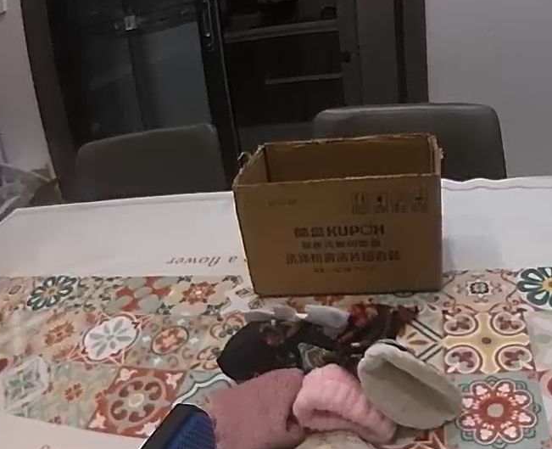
Euclidean the surface at column 8, row 367–the surface at column 310, row 244:
43.6 cm
camera range to the surface at column 308, row 206:
56.9 cm
the surface at column 280, row 18 z-depth:
374.3 cm
the surface at column 95, row 73 camera distance:
201.7 cm
the surface at column 310, row 244 z-depth:
59.1 cm
